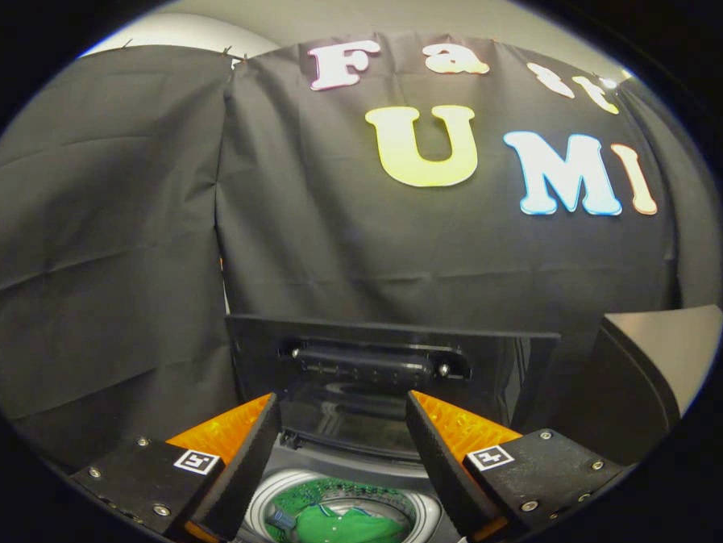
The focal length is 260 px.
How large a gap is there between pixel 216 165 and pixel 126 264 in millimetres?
439

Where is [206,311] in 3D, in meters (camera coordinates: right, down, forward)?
(-0.419, 0.120, 0.622)

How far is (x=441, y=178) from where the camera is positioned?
2.243 feet

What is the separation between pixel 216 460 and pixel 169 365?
26.32 inches

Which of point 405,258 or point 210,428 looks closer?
point 210,428

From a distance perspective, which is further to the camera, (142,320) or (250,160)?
(250,160)

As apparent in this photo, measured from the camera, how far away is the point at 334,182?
70.4 centimetres

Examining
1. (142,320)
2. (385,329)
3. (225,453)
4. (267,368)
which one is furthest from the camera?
(142,320)

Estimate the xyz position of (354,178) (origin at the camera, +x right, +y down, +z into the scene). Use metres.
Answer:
(-0.018, -0.301, 0.704)

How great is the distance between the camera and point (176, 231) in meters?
0.57

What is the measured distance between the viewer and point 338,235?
0.71 m

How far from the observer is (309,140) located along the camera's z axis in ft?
2.28

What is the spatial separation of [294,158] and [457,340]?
0.72 meters

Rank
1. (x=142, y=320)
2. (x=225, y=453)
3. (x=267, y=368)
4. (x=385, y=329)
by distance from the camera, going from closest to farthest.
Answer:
(x=225, y=453)
(x=385, y=329)
(x=267, y=368)
(x=142, y=320)

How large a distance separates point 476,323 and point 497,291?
118 mm

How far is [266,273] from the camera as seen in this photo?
693 millimetres

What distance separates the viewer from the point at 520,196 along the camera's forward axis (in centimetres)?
63.7

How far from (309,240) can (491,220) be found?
50.9cm

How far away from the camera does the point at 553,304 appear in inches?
24.44

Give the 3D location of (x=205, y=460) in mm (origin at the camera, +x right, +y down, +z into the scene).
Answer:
(-52, 73, 54)

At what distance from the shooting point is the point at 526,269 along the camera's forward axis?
0.64 m

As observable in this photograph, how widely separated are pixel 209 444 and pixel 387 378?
0.567 ft

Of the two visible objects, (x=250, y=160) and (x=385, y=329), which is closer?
(x=385, y=329)
